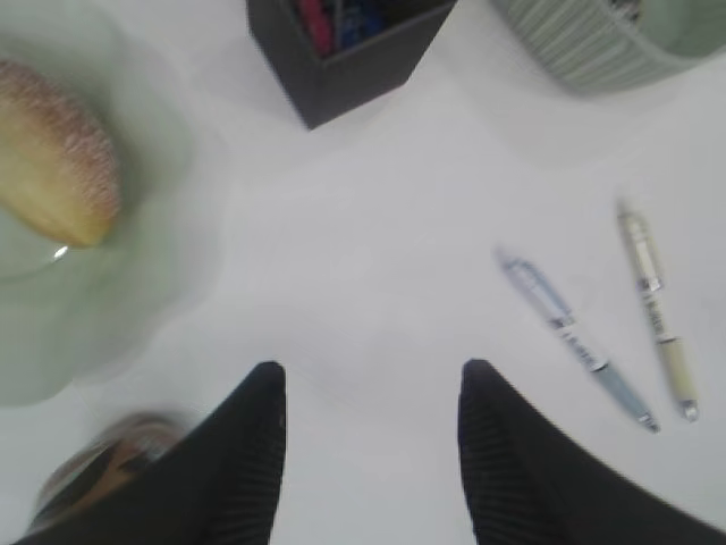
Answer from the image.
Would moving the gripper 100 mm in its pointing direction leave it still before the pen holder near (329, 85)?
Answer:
Yes
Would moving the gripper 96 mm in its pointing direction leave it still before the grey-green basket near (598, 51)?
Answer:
Yes
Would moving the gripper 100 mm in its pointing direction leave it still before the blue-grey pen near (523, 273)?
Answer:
Yes
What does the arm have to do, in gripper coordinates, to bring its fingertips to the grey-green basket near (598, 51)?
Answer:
Right by 122 mm, then up by 66 mm, then forward by 220 mm
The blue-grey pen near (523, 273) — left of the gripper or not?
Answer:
No
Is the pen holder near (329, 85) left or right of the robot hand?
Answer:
Left
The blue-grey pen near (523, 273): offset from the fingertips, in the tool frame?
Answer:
Right by 95 mm, then down by 62 mm, then forward by 218 mm
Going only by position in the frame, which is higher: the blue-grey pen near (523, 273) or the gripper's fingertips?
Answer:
The blue-grey pen near (523, 273)
